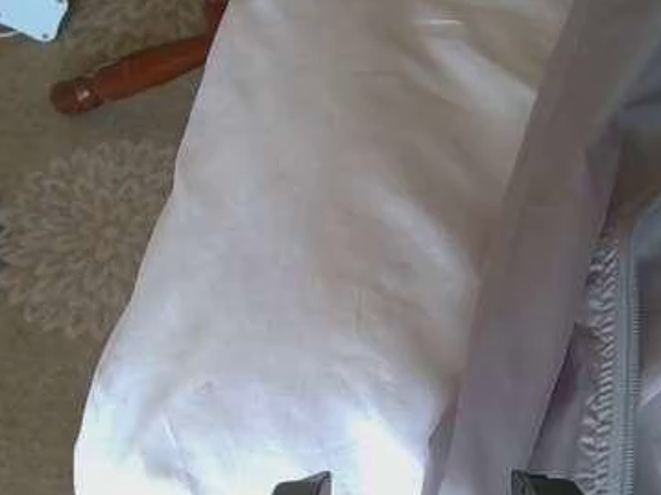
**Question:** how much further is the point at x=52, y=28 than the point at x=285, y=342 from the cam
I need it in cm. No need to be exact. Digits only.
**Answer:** 100

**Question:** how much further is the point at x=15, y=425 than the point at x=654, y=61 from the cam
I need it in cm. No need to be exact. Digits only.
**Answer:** 63

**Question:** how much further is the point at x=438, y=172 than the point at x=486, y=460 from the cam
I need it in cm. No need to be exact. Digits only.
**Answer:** 8

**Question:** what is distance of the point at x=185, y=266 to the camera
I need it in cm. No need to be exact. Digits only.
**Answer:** 30

